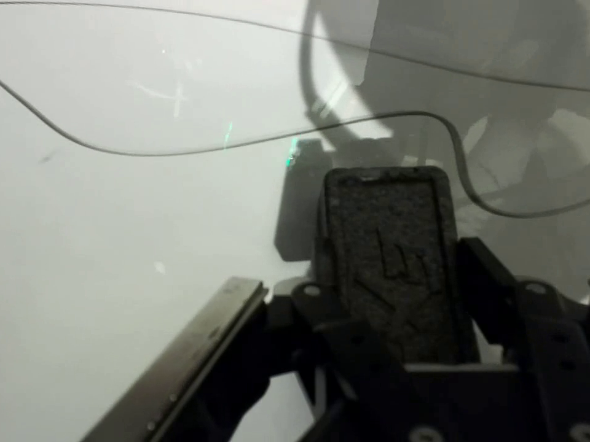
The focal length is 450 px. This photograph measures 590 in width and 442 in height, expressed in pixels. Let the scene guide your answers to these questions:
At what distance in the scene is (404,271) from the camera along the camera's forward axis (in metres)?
0.148

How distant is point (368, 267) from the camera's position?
5.83 inches

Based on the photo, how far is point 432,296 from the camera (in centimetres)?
14.5

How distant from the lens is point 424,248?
5.97 inches

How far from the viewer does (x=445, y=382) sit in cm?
9.1
